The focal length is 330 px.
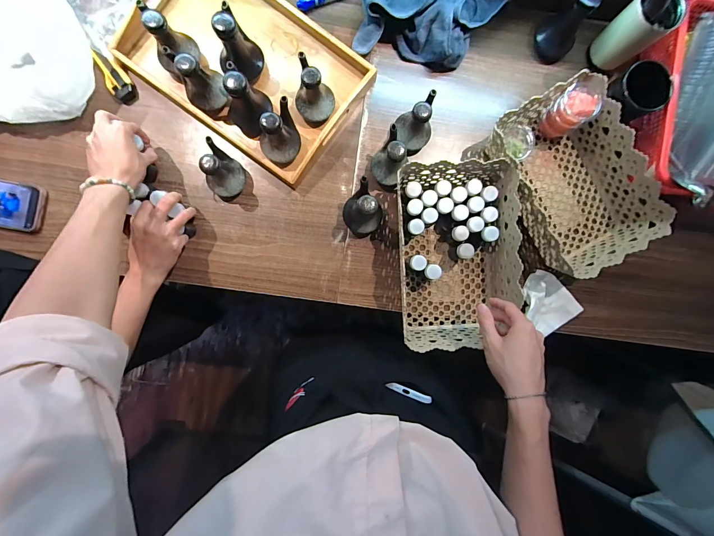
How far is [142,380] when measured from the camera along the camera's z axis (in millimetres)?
1355

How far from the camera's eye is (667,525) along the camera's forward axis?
81.4 cm

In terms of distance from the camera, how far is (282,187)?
1.921ft

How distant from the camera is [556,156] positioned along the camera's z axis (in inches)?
23.70

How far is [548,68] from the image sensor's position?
1.987 ft

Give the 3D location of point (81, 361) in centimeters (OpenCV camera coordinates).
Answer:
(-23.2, 7.8, 27.4)

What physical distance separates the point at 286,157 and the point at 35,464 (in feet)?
1.54

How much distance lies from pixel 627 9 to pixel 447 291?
52.7 cm

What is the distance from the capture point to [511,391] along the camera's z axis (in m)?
0.40

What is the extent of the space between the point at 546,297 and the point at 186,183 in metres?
0.69

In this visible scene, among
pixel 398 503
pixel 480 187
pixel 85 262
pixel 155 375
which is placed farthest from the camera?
pixel 155 375

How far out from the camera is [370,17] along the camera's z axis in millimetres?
554

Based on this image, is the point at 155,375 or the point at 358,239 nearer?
the point at 358,239

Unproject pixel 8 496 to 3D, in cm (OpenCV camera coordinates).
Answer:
(-20.3, 13.3, 19.0)

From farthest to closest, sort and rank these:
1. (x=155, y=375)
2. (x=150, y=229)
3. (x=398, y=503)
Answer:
(x=155, y=375), (x=150, y=229), (x=398, y=503)

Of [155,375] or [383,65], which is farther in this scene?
[155,375]

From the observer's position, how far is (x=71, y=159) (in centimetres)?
57.8

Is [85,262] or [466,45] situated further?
[466,45]

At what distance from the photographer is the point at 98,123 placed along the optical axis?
0.47 metres

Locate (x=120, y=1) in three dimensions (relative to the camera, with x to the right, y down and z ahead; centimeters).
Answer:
(-40.6, -45.5, 55.8)

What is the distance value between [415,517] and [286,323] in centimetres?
120.6

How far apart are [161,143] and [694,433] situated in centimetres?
134.8

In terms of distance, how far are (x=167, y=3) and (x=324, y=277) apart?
1.787 ft
